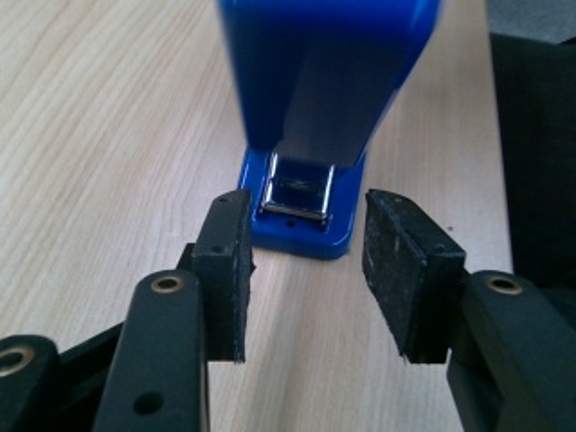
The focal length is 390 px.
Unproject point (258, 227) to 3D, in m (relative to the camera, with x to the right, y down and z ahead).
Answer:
(-0.012, 0.005, 0.153)

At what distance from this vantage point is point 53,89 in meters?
0.196

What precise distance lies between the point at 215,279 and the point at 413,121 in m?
0.161

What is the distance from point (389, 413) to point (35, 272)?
140mm

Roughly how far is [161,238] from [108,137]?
0.206 feet

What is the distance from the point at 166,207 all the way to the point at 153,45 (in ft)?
0.363

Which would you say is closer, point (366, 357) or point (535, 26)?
point (366, 357)

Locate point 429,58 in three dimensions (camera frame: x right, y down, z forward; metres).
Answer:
(0.081, -0.091, 0.228)

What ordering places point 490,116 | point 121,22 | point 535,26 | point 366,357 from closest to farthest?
point 366,357
point 490,116
point 121,22
point 535,26

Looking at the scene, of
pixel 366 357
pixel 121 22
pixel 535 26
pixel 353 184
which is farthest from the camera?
pixel 535 26

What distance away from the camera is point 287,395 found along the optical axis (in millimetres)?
132

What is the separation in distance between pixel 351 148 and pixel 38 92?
6.71 inches

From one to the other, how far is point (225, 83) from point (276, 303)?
123mm

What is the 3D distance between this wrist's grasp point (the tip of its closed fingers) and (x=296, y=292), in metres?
0.047

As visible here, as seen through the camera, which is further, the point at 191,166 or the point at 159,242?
the point at 191,166

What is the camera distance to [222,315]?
0.075 metres

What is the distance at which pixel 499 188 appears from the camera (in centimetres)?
18.3

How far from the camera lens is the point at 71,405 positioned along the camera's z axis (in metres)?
0.059

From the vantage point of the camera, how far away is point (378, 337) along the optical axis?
5.66 inches

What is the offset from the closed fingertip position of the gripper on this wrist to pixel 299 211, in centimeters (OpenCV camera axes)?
(0.0, -0.4, 4.3)

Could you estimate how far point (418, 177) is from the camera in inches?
7.20

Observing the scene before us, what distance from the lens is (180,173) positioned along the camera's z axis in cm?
17.5

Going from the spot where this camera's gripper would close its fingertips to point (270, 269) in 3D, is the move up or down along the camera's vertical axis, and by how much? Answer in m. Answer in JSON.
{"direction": "down", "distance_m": 0.019}

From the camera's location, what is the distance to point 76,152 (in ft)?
0.580

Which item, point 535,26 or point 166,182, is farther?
point 535,26

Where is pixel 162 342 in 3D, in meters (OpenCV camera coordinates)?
(-0.018, 0.019, 0.056)

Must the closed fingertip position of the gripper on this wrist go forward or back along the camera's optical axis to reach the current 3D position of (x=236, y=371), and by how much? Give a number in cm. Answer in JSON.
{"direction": "forward", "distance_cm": 2.2}
